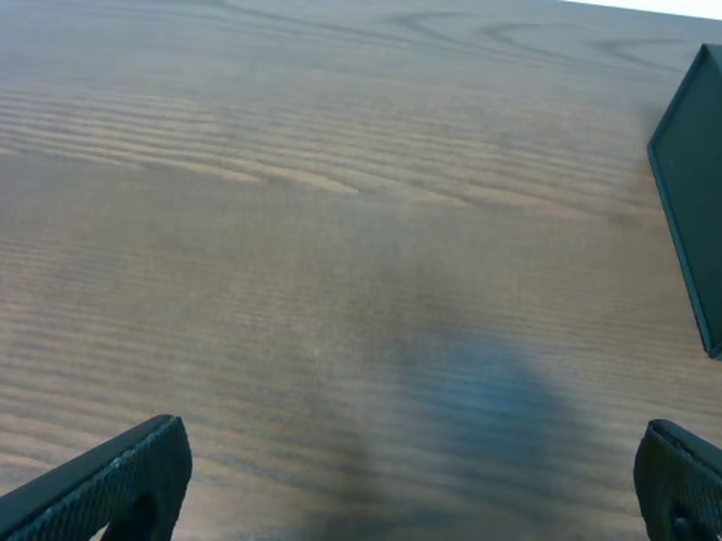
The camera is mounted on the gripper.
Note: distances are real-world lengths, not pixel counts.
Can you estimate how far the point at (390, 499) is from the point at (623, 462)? 10.4 cm
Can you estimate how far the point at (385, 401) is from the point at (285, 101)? 25.3 cm
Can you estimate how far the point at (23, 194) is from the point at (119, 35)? 20.1 cm
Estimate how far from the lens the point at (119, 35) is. 43.8 cm
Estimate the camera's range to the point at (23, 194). 31.1 cm
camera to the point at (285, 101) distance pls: 37.8 cm
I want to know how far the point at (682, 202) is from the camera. 28.4 cm
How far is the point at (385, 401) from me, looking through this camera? 22.4 cm
